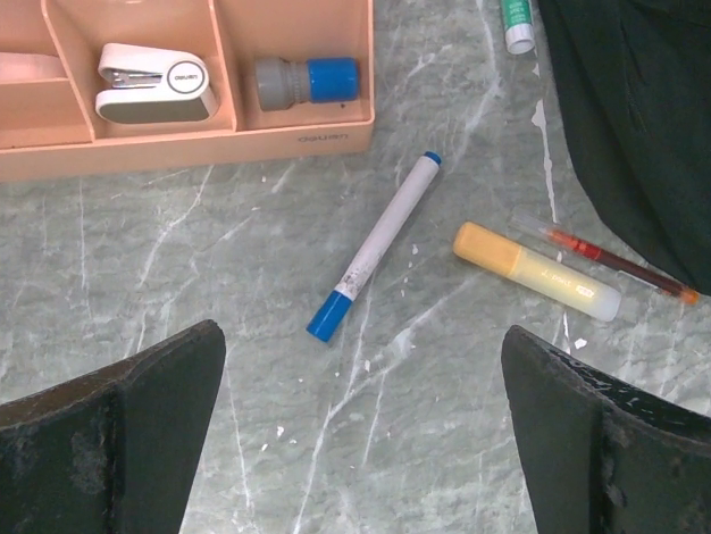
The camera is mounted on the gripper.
1. Setting something down next to the white stapler but not between the blue cap located at (304, 80) and the white stapler, which side of the white stapler should it go, left or right?
Left
2. Scanning the image like a line of Arabic text, which would you come to first, the white stapler or the blue cap located at (304, 80)?
The blue cap
